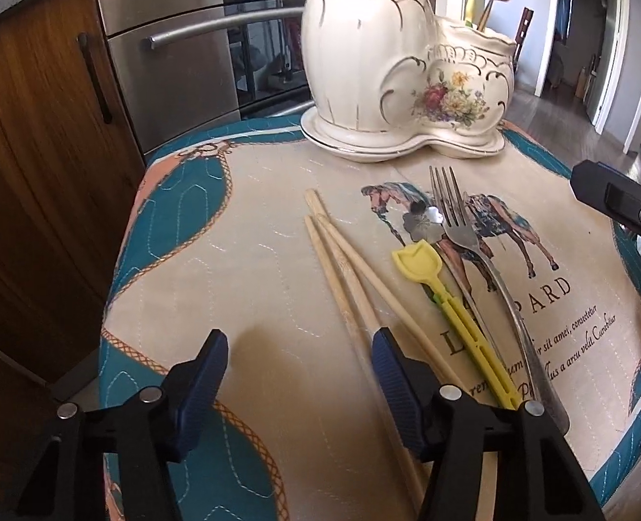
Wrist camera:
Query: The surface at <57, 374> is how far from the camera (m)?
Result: Maybe 0.444 metres.
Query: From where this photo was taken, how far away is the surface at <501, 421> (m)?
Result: About 0.067 metres from the camera.
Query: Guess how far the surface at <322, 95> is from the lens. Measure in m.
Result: I'd say 0.183 metres.
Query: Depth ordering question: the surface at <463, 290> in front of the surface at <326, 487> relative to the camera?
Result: nope
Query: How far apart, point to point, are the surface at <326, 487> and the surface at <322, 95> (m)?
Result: It comes to 0.218 metres.
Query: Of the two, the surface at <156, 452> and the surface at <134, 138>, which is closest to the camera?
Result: The surface at <156, 452> is the nearer one.
